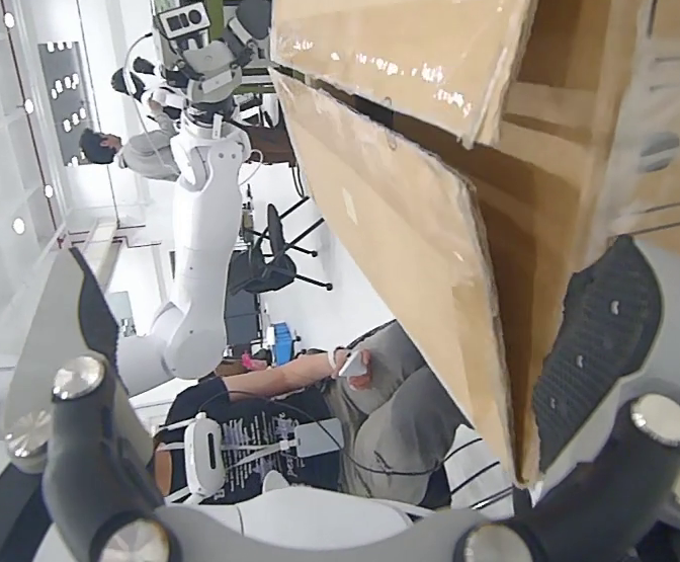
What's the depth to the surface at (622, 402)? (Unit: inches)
2.8 inches
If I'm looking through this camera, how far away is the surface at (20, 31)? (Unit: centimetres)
574.3 centimetres
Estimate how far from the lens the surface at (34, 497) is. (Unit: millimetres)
77 millimetres
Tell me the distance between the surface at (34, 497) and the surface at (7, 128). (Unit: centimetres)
730.6 centimetres
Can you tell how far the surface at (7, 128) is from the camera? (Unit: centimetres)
577.1 centimetres
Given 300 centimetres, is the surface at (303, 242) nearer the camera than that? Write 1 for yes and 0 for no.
0
